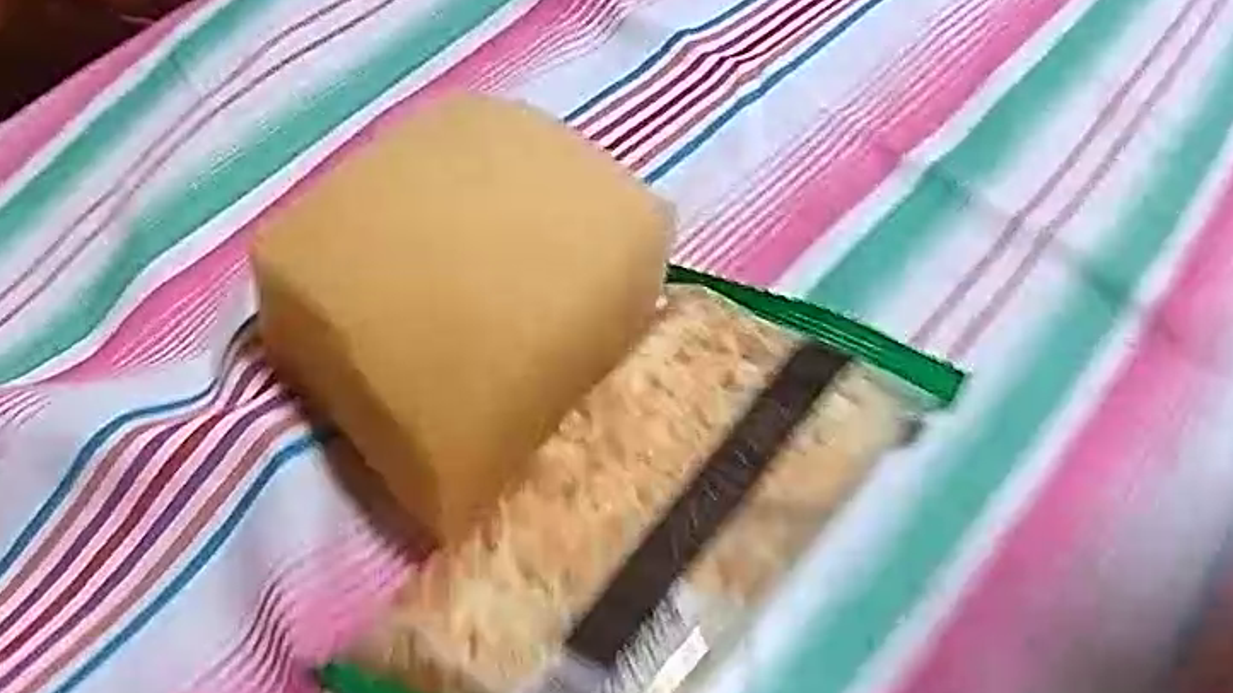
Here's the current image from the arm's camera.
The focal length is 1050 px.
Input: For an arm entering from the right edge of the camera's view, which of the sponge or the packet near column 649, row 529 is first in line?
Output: the packet
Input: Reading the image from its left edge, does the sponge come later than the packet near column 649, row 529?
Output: no
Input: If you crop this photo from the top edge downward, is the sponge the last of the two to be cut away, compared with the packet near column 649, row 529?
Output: no
